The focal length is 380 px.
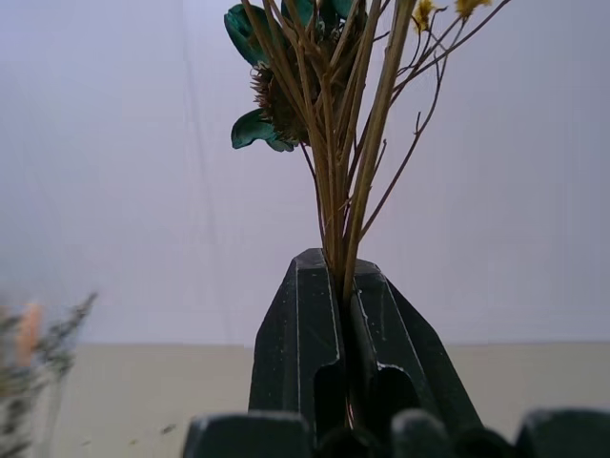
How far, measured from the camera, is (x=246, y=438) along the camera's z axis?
4.1 cm

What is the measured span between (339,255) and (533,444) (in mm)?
47

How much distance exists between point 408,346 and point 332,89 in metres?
0.057

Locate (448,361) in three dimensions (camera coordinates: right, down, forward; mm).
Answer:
(25, 22, 63)

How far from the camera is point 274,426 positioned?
43mm

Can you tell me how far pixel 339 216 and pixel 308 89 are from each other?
3.1 centimetres

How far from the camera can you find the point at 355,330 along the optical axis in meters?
0.068

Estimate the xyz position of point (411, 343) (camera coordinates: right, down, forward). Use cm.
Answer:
(1.9, 1.9, 6.3)

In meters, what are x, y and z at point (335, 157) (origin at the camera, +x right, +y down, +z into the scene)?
(0.008, -0.015, 0.081)

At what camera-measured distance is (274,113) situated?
0.097 m

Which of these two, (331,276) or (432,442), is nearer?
(432,442)

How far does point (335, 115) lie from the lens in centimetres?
8.4

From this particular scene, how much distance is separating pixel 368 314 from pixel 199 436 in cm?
3.6

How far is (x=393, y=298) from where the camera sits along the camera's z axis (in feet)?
0.233

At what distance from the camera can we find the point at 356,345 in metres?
0.066

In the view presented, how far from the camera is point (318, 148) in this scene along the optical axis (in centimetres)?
8.4

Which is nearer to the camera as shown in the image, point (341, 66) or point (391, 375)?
point (391, 375)

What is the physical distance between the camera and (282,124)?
0.098m

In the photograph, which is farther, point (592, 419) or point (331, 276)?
point (331, 276)

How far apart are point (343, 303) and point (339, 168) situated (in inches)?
1.11
